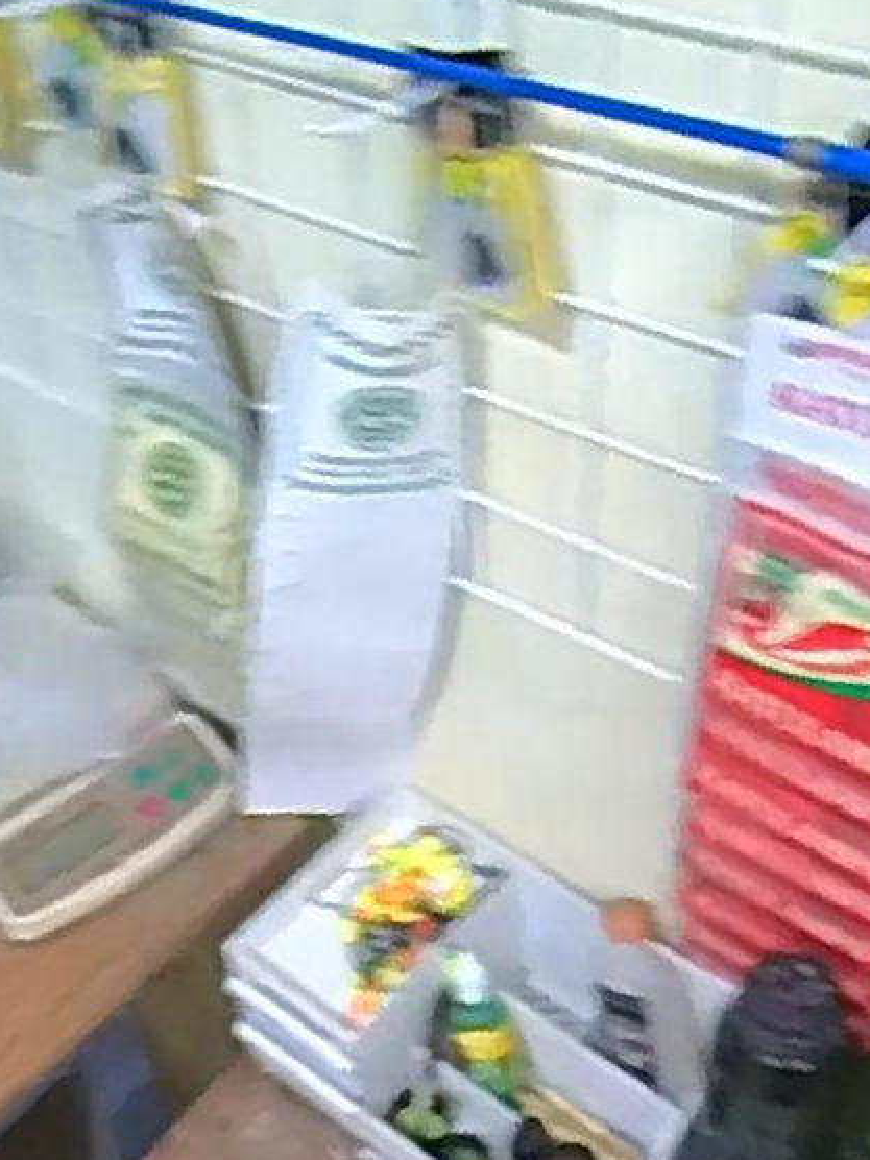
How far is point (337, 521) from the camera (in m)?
0.729
